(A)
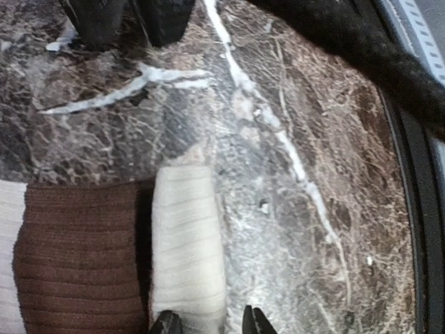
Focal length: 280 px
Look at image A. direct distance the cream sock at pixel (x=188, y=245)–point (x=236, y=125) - 5.6 cm
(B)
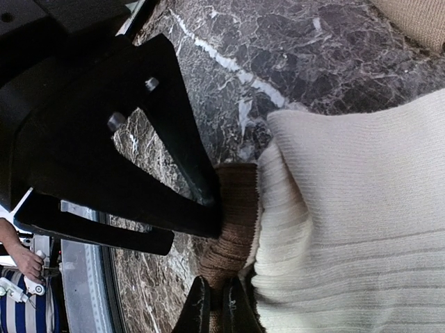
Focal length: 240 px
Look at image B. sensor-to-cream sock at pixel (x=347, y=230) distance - 6.1 cm
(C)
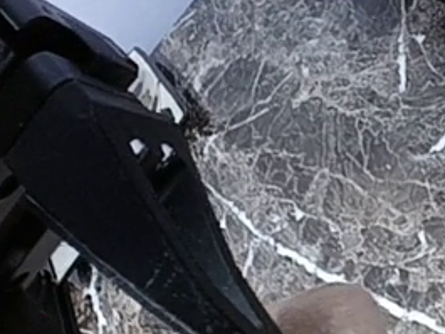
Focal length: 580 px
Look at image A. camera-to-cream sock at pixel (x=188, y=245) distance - 8.8 cm
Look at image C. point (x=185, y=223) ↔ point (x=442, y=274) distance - 17.3 cm
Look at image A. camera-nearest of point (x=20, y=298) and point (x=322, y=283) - Point (x=20, y=298)
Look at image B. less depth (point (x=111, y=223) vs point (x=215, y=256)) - Point (x=215, y=256)
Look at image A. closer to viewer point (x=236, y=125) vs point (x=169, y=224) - Point (x=169, y=224)
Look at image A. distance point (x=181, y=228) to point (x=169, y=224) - 0.4 cm
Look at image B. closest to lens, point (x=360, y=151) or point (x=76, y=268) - Point (x=360, y=151)
